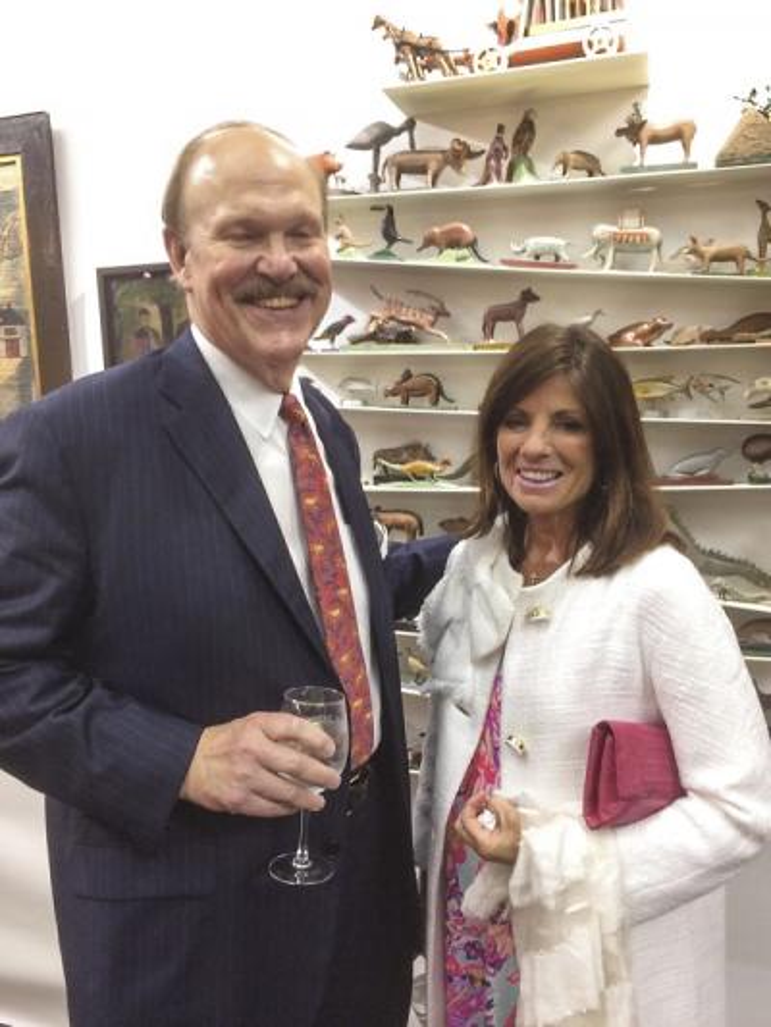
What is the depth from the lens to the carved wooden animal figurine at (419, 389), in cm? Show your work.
Opposite edges: (386, 398), (452, 398)
Physical size across the line of sight ≈ 20.4 cm
Size in the image = 452 − 386 = 66 px
Focal length ≈ 880 px
Distance = focal length × physical size ÷ size in the image = 880 × 20.4 ÷ 66 = 272.0 cm
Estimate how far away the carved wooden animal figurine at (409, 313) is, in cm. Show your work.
Opposite edges: (373, 295), (450, 313)
Physical size across the line of sight ≈ 23.7 cm
Size in the image = √((450 − 373)² + (313 − 295)²) = 79 px
Distance = focal length × physical size ÷ size in the image = 880 × 23.7 ÷ 79 = 264.0 cm
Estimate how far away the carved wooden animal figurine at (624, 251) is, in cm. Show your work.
Opposite edges: (587, 251), (661, 254)
Physical size across the line of sight ≈ 20.0 cm
Size in the image = √((661 − 587)² + (254 − 251)²) = 74 px
Distance = focal length × physical size ÷ size in the image = 880 × 20.0 ÷ 74 = 237.8 cm
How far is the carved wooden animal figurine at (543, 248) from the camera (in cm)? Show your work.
Opposite edges: (511, 247), (567, 250)
Physical size across the line of sight ≈ 16.0 cm
Size in the image = √((567 − 511)² + (250 − 247)²) = 56 px
Distance = focal length × physical size ÷ size in the image = 880 × 16.0 ÷ 56 = 251.4 cm
